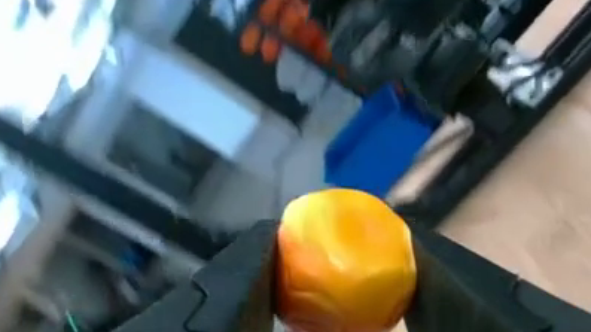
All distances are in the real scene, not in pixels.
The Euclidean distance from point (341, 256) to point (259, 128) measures four hundred forty-eight centimetres.
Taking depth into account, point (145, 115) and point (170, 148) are forty-one centimetres apart.
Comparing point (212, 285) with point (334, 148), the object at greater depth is point (334, 148).
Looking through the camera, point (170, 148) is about four hundred seventy-six centimetres away.
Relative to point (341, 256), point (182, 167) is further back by four hundred seventy-two centimetres.
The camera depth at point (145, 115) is four hundred fifty-nine centimetres.
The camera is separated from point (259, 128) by four hundred fifty-four centimetres.
